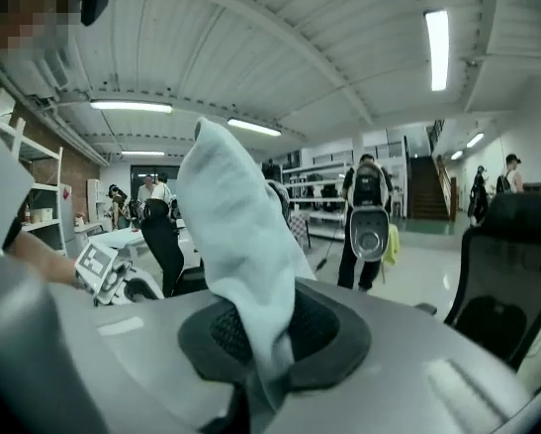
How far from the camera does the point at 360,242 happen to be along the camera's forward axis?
1205 millimetres

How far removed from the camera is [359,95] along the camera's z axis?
1.868 meters

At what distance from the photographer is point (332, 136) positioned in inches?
133.41

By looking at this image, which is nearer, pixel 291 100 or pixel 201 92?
pixel 201 92

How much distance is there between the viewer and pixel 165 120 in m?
2.509

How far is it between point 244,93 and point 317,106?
1420mm

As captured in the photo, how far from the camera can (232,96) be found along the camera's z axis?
205.8 centimetres

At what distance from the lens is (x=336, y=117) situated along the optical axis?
2729 millimetres

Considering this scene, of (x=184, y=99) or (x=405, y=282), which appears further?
(x=184, y=99)

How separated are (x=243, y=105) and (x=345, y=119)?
2301 millimetres

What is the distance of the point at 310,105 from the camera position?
235.2cm

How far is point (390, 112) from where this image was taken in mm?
2182

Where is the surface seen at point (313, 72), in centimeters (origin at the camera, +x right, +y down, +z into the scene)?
(58.6, -203.0, 151.2)

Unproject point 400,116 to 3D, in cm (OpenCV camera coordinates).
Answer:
(272.2, -206.4, 207.7)

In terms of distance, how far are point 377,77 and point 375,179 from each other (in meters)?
1.830

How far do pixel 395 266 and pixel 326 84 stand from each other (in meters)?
3.042

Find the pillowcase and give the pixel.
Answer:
(239, 238)
